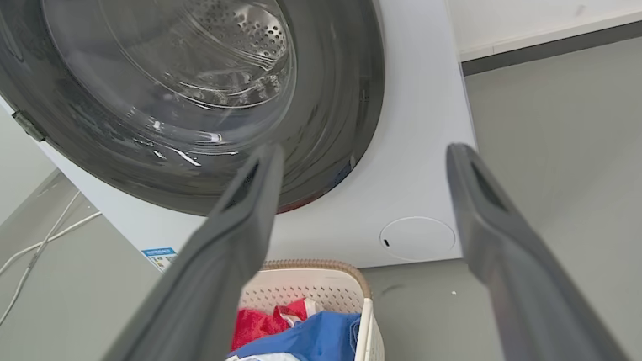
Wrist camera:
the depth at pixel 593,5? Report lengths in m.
0.876 m.
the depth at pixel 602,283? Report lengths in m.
0.568 m.
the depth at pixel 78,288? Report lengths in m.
1.043 m.
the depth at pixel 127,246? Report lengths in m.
1.078 m.
